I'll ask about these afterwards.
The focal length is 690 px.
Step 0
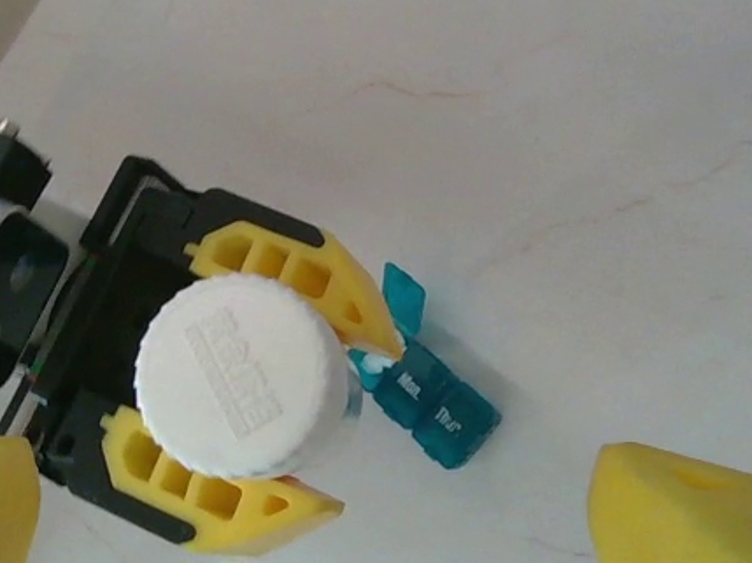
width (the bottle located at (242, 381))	4.3cm
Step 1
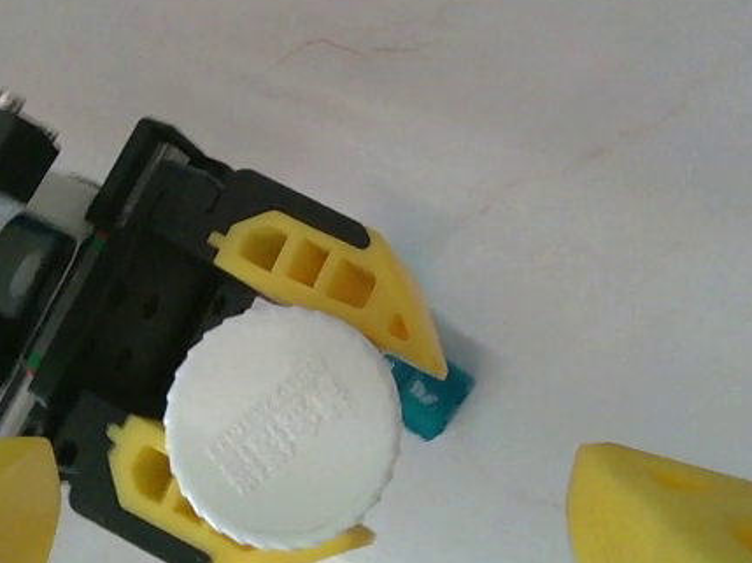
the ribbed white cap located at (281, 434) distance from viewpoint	11.6cm
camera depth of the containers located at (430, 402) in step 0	35.7cm
